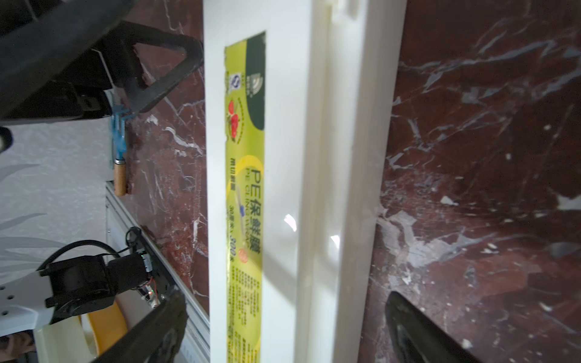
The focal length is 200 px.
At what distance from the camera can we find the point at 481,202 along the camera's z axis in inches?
4.83

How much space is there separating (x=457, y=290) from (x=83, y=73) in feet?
0.994

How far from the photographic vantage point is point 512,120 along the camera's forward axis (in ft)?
0.368

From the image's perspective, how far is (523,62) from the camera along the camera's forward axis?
0.355 feet

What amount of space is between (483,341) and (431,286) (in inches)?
1.46

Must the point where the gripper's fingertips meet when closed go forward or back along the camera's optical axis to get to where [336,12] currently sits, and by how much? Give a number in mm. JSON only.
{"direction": "back", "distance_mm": 19}

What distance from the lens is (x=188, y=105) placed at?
0.302 m

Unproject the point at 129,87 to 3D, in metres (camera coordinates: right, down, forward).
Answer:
(-0.129, -0.074, 0.172)

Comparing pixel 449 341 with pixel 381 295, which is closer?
pixel 449 341

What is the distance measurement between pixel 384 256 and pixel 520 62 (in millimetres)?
133

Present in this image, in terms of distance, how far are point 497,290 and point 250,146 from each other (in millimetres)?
166

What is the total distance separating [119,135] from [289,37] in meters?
0.498

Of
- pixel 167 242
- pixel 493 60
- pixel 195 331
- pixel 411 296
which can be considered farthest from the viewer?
pixel 167 242

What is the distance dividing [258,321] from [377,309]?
0.347ft

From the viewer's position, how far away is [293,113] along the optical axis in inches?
3.36

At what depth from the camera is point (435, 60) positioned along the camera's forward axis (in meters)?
0.129

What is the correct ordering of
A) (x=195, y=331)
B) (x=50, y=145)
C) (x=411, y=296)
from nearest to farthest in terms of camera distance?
(x=411, y=296)
(x=195, y=331)
(x=50, y=145)

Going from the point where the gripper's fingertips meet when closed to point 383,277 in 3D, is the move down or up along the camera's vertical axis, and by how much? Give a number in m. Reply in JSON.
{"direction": "down", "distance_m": 0.020}

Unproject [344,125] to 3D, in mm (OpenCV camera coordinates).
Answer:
(25, -21, 84)

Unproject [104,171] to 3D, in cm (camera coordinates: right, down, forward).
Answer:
(-51.0, -2.7, 58.0)

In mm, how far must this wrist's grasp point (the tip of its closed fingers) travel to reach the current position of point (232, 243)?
44

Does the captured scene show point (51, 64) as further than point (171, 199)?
No

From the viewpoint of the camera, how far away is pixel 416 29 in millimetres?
133

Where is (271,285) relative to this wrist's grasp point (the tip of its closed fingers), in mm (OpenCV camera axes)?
(-7, -1, 11)

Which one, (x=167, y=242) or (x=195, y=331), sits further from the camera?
(x=167, y=242)

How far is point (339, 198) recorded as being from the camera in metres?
0.089

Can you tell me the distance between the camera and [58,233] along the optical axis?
1.844ft
